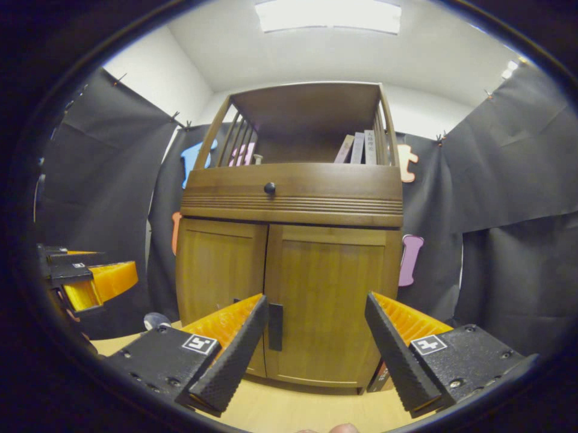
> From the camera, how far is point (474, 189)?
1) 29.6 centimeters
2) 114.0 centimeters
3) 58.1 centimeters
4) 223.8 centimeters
3
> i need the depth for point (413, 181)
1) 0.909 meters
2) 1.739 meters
1
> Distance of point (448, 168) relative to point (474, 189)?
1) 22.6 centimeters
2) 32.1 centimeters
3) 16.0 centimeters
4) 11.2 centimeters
2
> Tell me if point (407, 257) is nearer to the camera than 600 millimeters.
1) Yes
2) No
2
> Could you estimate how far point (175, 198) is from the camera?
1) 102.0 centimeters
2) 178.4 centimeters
1
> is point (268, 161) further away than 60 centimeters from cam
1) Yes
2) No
1
